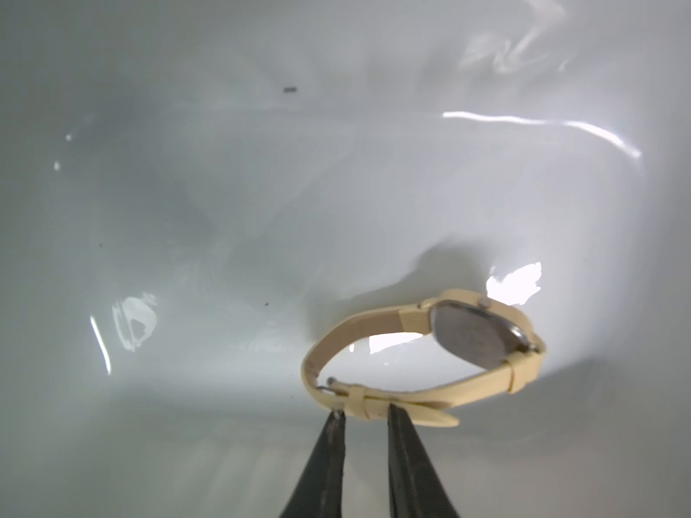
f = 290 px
Q: Distance of the spot at pixel (441,282) from camera < 200 millimeters? Yes or no?
A: yes
Q: Pick the nearer of the spot at pixel (633,320) and the spot at pixel (84,229).
A: I'd say the spot at pixel (633,320).
Q: Work out whether the spot at pixel (233,400) or the spot at pixel (559,366) is the more distant one.
A: The spot at pixel (233,400) is more distant.
Q: Tell me which of the spot at pixel (58,285) and the spot at pixel (412,118) sits nearer to the lens.
A: The spot at pixel (412,118), by the look of it.
